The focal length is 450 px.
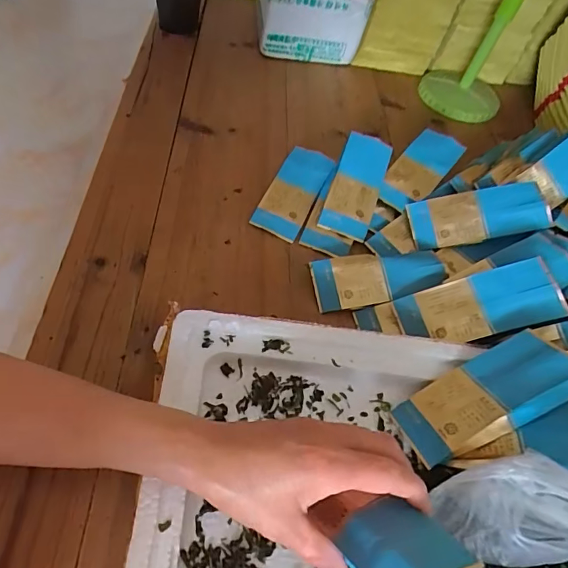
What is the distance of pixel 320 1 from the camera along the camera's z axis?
2.214ft

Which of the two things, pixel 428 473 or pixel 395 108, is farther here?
pixel 395 108

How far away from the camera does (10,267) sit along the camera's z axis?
1077 millimetres

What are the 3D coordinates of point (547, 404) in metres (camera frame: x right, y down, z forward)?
(0.181, 0.084, 0.347)

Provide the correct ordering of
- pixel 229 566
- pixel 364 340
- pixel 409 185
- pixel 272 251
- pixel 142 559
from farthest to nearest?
1. pixel 409 185
2. pixel 272 251
3. pixel 364 340
4. pixel 229 566
5. pixel 142 559

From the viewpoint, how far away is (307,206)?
517 mm

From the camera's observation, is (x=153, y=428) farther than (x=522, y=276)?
No

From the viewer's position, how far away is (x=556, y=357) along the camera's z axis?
14.00 inches

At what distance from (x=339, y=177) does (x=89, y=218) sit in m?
0.293

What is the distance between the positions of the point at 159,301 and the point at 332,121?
1.385 ft

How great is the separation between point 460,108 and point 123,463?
0.705 meters

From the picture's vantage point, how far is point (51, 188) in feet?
4.102

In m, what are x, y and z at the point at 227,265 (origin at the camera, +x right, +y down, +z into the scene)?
(-0.063, -0.020, 0.471)

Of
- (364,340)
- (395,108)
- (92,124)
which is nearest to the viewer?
(364,340)

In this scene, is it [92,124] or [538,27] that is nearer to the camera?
[538,27]

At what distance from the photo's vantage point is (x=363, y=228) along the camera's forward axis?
514 millimetres

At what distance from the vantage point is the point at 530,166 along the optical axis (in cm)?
52.9

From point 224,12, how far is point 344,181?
51.8 centimetres

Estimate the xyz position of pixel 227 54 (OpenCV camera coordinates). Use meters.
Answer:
(-0.094, -0.372, 0.700)

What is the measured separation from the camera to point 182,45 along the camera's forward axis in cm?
69.5

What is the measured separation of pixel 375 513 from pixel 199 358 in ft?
0.528

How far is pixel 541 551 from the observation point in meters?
0.279

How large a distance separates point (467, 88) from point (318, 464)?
69.5 cm
